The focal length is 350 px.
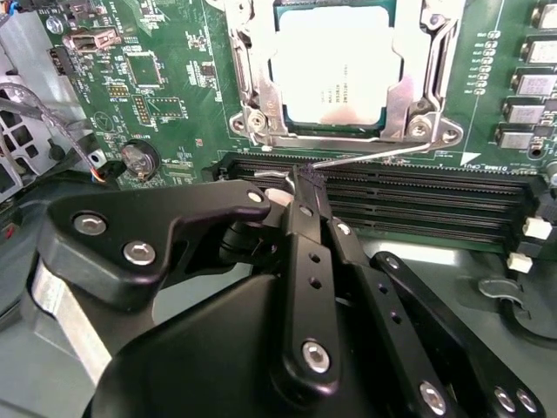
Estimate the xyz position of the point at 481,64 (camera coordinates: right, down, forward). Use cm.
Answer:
(7.2, -5.0, 12.0)

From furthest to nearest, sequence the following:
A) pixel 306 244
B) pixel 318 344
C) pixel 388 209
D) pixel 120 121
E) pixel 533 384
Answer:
1. pixel 120 121
2. pixel 388 209
3. pixel 533 384
4. pixel 306 244
5. pixel 318 344

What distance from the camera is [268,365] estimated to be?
6.7 cm

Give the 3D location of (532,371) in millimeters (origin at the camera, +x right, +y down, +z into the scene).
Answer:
(98, 64, 131)

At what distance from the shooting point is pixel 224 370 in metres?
0.062

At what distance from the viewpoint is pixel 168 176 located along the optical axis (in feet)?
0.675

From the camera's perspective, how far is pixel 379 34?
0.118m

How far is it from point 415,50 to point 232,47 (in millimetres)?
70

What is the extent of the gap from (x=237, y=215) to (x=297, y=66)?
66mm

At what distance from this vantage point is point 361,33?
0.120m

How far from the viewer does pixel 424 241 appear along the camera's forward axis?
6.95 inches

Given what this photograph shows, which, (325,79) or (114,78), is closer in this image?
(325,79)

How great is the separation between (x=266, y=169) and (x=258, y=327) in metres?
0.112

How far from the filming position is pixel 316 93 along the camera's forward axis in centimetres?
13.8

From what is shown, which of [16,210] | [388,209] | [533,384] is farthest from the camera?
[16,210]

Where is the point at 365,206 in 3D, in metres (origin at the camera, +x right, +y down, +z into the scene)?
(0.044, 0.000, 0.172)

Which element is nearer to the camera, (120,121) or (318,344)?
(318,344)

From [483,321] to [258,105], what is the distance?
0.449 feet

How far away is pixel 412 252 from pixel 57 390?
6.86 inches

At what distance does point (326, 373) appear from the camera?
0.064 metres

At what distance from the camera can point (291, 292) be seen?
80 mm

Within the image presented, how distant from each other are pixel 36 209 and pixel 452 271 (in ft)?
0.876

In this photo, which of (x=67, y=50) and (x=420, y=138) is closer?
(x=420, y=138)
